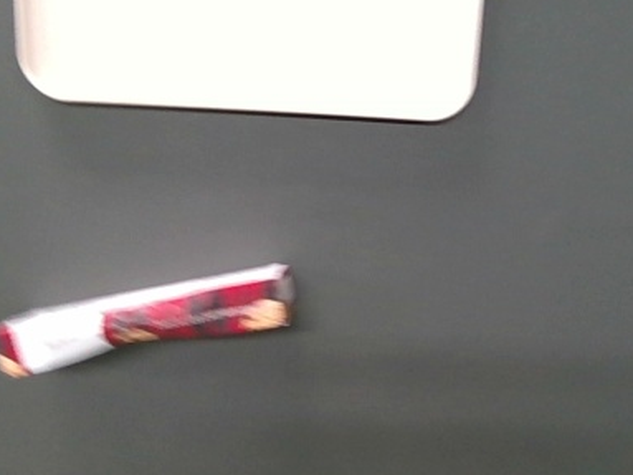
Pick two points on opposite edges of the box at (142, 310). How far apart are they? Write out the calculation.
Physical span ≈ 4.3 cm
Opposite edges: (138, 289), (148, 341)
Apparent span = sqrt((148 - 138)^2 + (341 - 289)^2) = 53 px
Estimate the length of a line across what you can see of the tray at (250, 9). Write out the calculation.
Physical span ≈ 35.3 cm
Opposite edges: (14, 15), (481, 15)
Apparent span = 481 - 14 = 467 px
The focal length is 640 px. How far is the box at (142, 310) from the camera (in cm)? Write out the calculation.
Depth = focal length * physical span / apparent span = 640 * 4.3 / 53 = 51.9 cm
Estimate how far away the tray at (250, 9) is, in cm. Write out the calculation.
Depth = focal length * physical span / apparent span = 640 * 35.3 / 467 = 48.4 cm
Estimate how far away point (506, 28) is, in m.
0.492
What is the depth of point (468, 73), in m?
0.501
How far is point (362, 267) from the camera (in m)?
0.536
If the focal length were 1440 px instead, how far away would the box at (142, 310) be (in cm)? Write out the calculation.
Depth = focal length * physical span / apparent span = 1440 * 4.3 / 53 = 116.8 cm
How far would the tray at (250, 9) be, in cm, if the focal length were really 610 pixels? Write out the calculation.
Depth = focal length * physical span / apparent span = 610 * 35.3 / 467 = 46.1 cm
